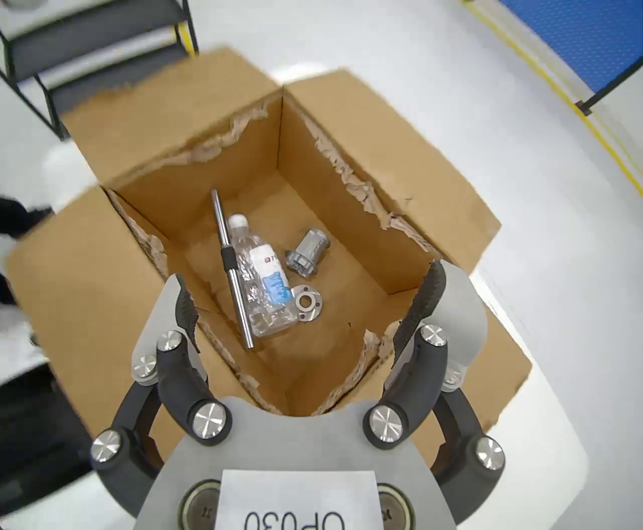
Depth to the metal rod at pixel <232, 265>, please. [cm] approximately 31.2 centimetres
Tell me: the spot at <545, 209> or the spot at <76, 376>, which is nearer the camera? the spot at <76, 376>
Which of the spot at <224, 190> and the spot at <458, 37> is the camera farther from? the spot at <458, 37>
How far does the spot at <353, 139> lie from the point of view of this shot? [cm] approximately 27.4 centimetres
